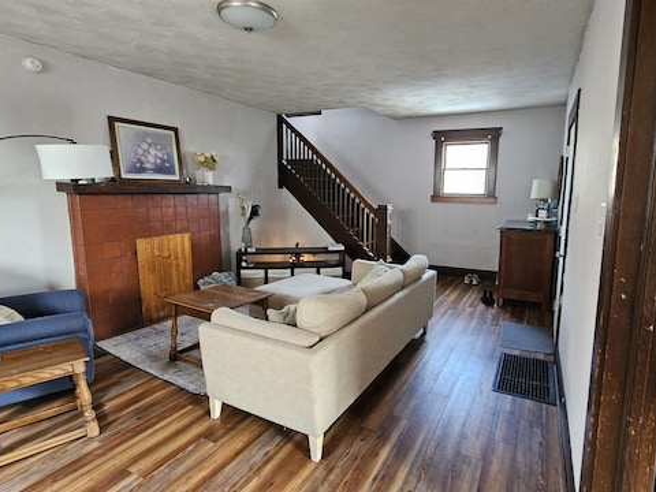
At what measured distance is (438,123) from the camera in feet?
18.3

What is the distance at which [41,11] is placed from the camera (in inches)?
100

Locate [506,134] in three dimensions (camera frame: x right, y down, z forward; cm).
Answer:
(261, -162, 511)

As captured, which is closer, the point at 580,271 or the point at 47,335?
the point at 580,271

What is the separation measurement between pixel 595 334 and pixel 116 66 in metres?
4.31

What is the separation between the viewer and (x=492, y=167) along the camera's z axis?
526 cm

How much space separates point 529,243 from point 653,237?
330 centimetres

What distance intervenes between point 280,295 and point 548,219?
3379 mm

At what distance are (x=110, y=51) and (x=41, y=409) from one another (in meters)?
2.76

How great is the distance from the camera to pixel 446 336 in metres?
3.44

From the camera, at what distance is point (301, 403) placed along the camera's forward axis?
1.92 meters

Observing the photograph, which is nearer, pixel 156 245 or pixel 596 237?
pixel 596 237

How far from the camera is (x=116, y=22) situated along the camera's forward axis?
104 inches

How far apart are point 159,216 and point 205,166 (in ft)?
2.72

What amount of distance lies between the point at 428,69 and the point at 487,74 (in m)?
0.62

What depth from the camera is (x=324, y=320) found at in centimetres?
199

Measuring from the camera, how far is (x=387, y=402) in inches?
95.7

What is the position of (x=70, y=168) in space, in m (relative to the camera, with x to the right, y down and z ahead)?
(-1.76, -0.53, 2.71)

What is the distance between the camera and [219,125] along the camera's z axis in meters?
4.79

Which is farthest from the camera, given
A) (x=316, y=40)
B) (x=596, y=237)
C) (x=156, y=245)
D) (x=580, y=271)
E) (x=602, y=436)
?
(x=156, y=245)

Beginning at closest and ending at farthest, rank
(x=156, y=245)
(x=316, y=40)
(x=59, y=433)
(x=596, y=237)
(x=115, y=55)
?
1. (x=596, y=237)
2. (x=59, y=433)
3. (x=316, y=40)
4. (x=115, y=55)
5. (x=156, y=245)

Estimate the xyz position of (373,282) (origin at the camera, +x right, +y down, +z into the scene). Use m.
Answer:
(0.33, 0.25, 2.52)
